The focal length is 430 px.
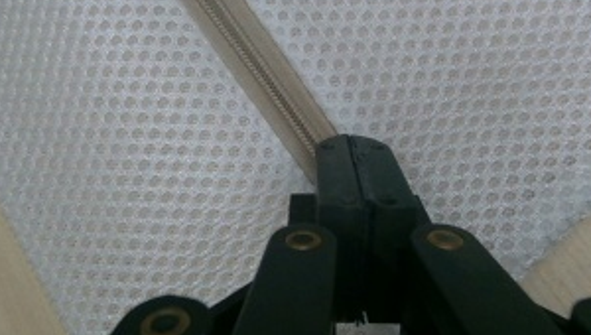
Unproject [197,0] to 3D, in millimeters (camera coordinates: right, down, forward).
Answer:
(-28, -49, 124)

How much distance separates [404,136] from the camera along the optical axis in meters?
0.111

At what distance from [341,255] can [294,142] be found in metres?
0.046

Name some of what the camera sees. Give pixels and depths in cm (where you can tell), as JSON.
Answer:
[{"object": "mesh", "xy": [507, 38]}, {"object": "zipper tape", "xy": [231, 38], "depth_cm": 12.1}]

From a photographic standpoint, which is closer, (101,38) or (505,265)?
(505,265)

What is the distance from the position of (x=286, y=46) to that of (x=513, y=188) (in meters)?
0.070

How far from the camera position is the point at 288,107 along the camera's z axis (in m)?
0.116

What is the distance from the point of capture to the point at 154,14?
0.409 ft

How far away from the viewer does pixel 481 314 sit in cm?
5.3

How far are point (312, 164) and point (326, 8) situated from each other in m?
0.044

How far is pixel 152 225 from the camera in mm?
118

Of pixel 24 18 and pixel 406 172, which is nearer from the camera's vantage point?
pixel 406 172

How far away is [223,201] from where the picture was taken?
11.7 centimetres

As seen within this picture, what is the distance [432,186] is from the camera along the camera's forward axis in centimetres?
10.8

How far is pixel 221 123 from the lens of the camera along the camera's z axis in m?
0.119

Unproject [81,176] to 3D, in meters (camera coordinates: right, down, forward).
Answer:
(-0.060, 0.002, 0.123)

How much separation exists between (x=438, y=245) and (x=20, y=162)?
0.118m

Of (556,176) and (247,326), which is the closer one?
(247,326)
